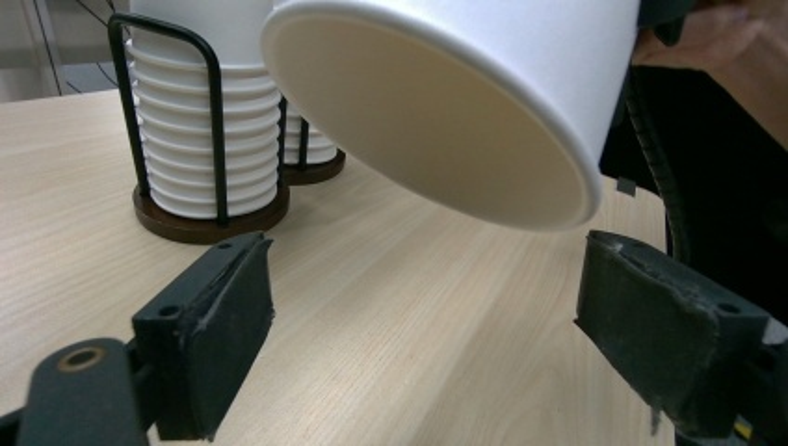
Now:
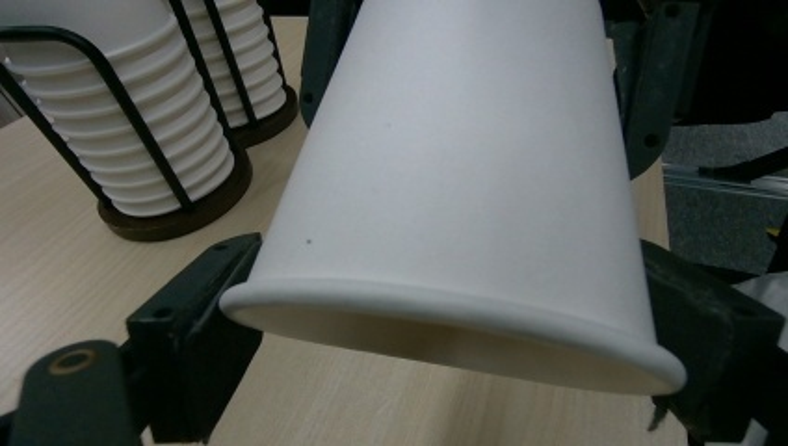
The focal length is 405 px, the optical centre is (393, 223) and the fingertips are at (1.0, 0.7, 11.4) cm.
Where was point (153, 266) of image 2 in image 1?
[168, 264]
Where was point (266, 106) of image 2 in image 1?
[318, 155]
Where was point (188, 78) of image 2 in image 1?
[270, 109]
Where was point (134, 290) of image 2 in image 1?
[141, 283]
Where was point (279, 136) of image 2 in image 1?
[320, 185]
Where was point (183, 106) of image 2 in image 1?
[256, 130]
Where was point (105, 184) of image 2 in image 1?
[155, 174]
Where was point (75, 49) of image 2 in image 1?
[199, 52]
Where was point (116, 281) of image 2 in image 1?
[125, 268]
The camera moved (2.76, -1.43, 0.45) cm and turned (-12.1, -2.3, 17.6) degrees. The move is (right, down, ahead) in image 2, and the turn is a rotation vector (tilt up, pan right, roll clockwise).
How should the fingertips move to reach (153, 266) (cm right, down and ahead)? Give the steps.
Same point in image 1: (168, 264)
Lens distortion: small
Corrected for the turn = (168, 264) rotated by (12.1, 2.3, -17.6) degrees = (201, 241)
Parallax in x = 201 - 153 = 48 px
Pixels from centre = 201 - 393 = -192 px
Depth = (focal length * move right - pixels from centre * move ahead) / parallax = (405 * 2.76 - (-192) * 0.45) / 48 = (1117.8 - (-86.4)) / 48 = 1204.2 / 48 = 25.1 cm
Right of the camera ≈ -15.0 cm
Down from the camera ≈ 2.7 cm
From the fingertips = (right, down, depth) - fingertips = (-15.0, 2.7, 25.1) - (1.0, 0.7, 11.4) = (-16.0, 2.0, 13.7) cm
Would the fingertips close on that exact spot? no
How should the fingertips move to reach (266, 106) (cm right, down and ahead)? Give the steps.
Same point in image 1: (318, 155)
Lens distortion: small
Corrected for the turn = (318, 155) rotated by (12.1, 2.3, -17.6) degrees = (300, 90)
Parallax in x = 300 - 266 = 34 px
Pixels from centre = 300 - 393 = -93 px
Depth = (focal length * move right - pixels from centre * move ahead) / parallax = (405 * 2.76 - (-93) * 0.45) / 34 = (1117.8 - (-41.85)) / 34 = 1159.65 / 34 = 34.1 cm
Right of the camera = (x - centre x) * depth / focal length = (266 - 393) * 34.1 / 405 = -10.7 cm
Down from the camera = (y - centre y) * depth / focal length = (106 - 223) * 34.1 / 405 = -9.9 cm
From the fingertips = (right, down, depth) - fingertips = (-10.7, -9.9, 34.1) - (1.0, 0.7, 11.4) = (-11.7, -10.6, 22.7) cm
Would the fingertips close on that exact spot? no
